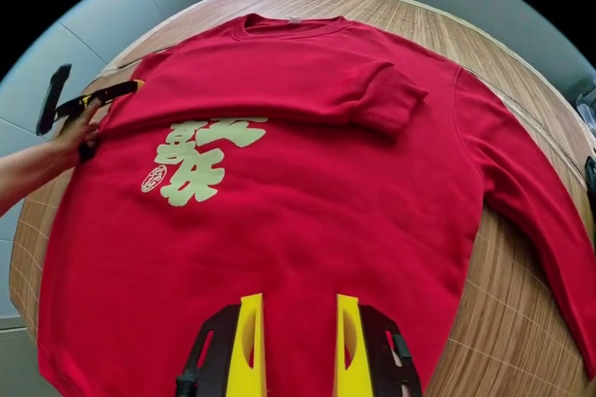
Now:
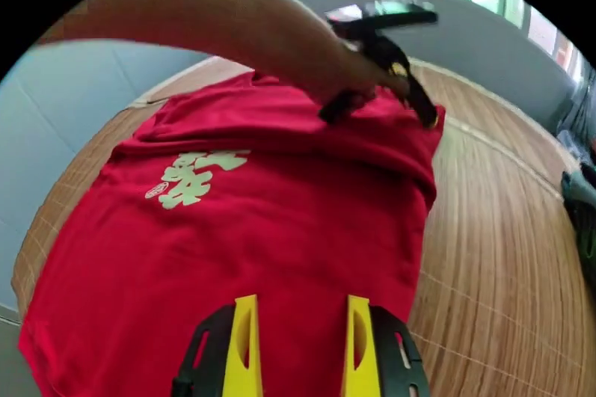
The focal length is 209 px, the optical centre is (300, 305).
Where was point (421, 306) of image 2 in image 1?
[459, 311]
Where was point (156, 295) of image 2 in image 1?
[193, 317]
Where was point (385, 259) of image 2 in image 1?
[434, 269]
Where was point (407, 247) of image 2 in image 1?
[455, 255]
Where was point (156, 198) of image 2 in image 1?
[157, 190]
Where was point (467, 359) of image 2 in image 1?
[488, 356]
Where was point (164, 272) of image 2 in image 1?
[195, 289]
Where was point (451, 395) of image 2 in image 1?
[471, 387]
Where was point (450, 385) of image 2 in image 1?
[472, 378]
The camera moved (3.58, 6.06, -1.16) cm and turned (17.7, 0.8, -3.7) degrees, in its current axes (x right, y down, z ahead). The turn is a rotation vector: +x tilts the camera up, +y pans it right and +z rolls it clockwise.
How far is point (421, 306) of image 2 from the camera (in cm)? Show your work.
Same point in image 1: (459, 311)
Lens distortion: too large to triangulate
Depth by eye: about 15.8 cm
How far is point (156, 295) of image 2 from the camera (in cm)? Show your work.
Same point in image 1: (193, 317)
Lens distortion: too large to triangulate
Depth by eye: about 16.1 cm
